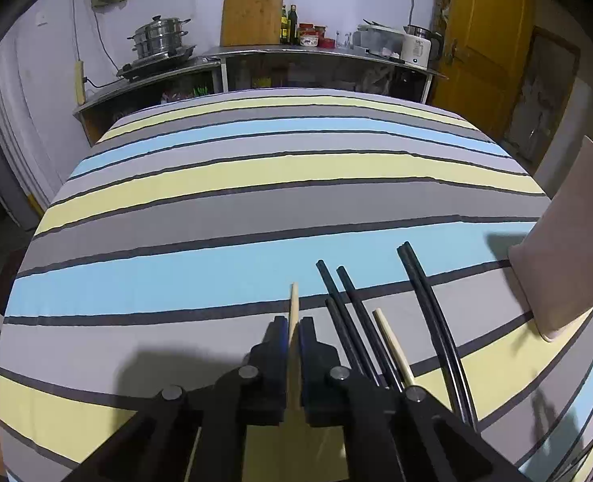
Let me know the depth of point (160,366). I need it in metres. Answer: approx. 0.105 m
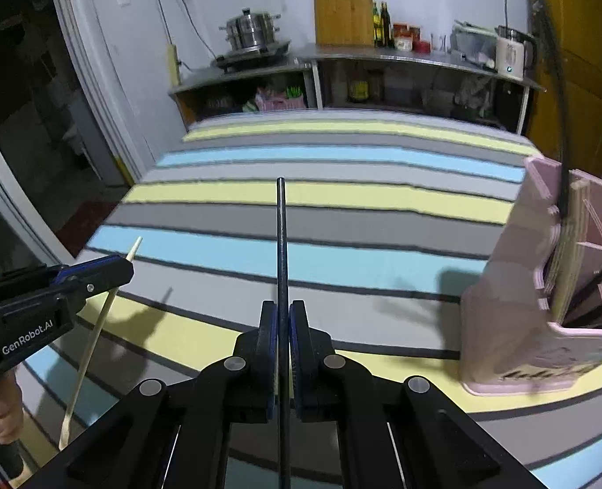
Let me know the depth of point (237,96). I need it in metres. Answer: approx. 1.269 m
